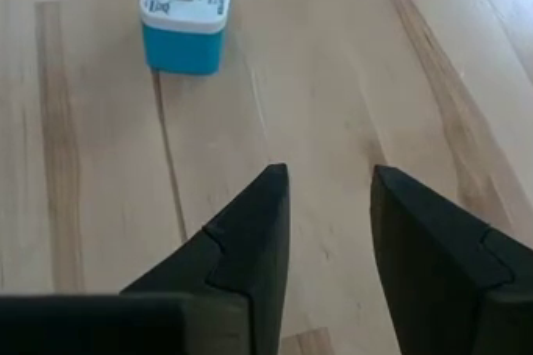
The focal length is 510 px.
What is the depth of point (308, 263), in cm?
18.8
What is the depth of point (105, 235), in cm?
18.0
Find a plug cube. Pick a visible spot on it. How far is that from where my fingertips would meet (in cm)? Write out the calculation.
Where the fingertips would meet: at (342, 196), depth: about 10.9 cm
Plug cube: at (185, 13), depth: about 18.5 cm
Ahead = object depth - fingertip depth = 18.5 - 10.9 = 7.6 cm
Right of the fingertips: about -4.9 cm
Down from the fingertips: about -5.3 cm
Total distance = sqrt(ahead^2 + right^2 + down^2) = sqrt(7.6^2 + (-4.9)^2 + (-5.3)^2) = 10.5 cm
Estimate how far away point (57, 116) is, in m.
0.198
